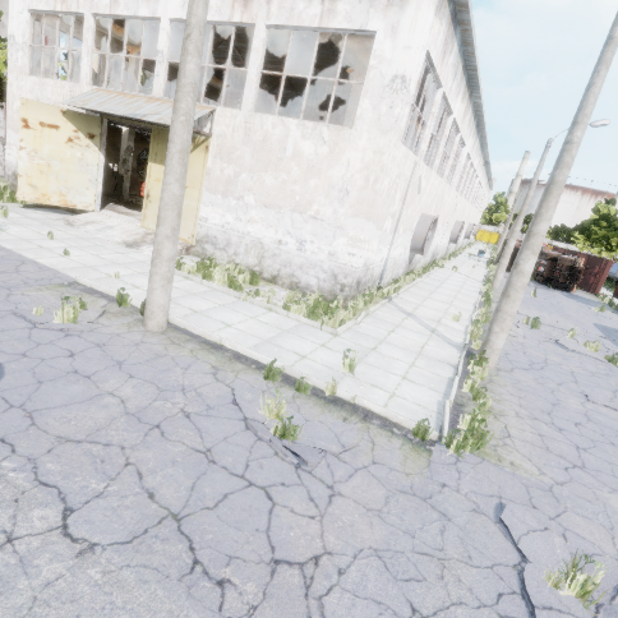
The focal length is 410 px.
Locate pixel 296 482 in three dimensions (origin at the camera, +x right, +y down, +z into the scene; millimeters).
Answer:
(-167, 2177, 5176)

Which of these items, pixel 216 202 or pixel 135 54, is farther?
pixel 135 54

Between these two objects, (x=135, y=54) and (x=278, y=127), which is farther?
(x=135, y=54)

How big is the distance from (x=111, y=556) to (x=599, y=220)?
70469 millimetres

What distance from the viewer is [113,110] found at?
46.2 ft

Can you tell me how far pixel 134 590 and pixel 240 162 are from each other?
42.7ft

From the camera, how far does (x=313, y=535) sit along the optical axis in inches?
175

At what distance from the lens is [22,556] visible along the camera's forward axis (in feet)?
11.2

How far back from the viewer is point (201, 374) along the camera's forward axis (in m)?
7.11

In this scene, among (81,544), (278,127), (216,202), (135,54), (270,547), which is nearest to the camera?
(81,544)

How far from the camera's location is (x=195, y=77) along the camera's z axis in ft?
23.2

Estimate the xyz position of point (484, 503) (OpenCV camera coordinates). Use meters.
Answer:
(2.37, 2.64, 5.73)

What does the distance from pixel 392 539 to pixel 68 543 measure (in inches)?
131

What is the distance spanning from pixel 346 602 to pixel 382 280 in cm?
1401

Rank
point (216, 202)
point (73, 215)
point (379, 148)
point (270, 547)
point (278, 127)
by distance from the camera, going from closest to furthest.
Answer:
point (270, 547)
point (379, 148)
point (278, 127)
point (216, 202)
point (73, 215)

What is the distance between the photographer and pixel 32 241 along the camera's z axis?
1227cm

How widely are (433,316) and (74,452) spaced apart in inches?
507

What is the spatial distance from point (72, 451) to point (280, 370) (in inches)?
158

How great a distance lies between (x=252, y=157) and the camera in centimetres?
1382

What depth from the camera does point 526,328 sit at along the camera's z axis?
17057 mm

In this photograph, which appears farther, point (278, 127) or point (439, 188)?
point (439, 188)

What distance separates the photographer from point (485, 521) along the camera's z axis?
5.39m

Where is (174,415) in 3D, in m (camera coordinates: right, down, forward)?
(-1.96, 1.54, 5.82)
